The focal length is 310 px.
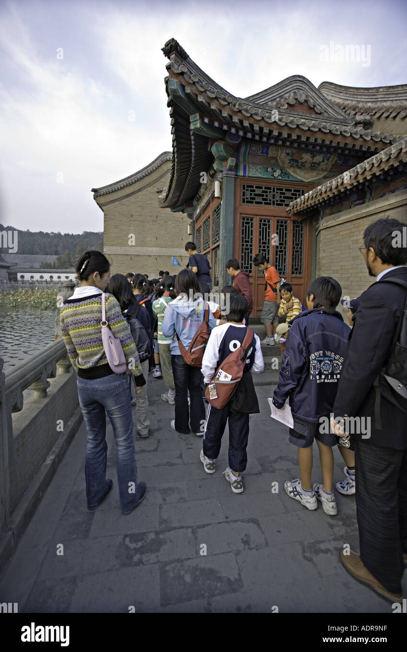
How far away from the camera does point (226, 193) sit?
6.66m

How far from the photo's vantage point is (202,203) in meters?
9.24

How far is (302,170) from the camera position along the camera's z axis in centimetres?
699

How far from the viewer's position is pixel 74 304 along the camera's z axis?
2123 mm

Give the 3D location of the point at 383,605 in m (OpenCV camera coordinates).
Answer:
(1.01, 1.56, 1.73)

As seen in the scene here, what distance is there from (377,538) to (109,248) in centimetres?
2053

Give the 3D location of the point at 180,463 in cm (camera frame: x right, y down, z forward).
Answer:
(-23, 138, 310)

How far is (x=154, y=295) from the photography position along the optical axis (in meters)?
6.44

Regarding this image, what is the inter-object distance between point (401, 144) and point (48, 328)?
8.67 m

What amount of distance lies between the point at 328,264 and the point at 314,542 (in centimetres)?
566

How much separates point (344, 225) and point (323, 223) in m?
0.64

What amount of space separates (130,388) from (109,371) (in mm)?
589

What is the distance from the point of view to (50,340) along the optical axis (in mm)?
6428

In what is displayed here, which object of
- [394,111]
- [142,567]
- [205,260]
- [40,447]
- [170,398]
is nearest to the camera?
[142,567]

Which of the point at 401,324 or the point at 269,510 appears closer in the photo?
the point at 401,324

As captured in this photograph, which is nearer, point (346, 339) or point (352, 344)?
point (352, 344)

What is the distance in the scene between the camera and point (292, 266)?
287 inches

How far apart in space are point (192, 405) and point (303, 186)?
5.96 metres

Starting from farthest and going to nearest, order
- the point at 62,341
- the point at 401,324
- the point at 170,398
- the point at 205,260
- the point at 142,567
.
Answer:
the point at 205,260, the point at 170,398, the point at 62,341, the point at 142,567, the point at 401,324

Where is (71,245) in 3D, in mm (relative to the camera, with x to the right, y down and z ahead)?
(-31636, -19292, 73933)

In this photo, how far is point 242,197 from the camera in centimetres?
682

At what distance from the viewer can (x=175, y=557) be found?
2.01m

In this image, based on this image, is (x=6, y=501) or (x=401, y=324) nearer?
(x=401, y=324)
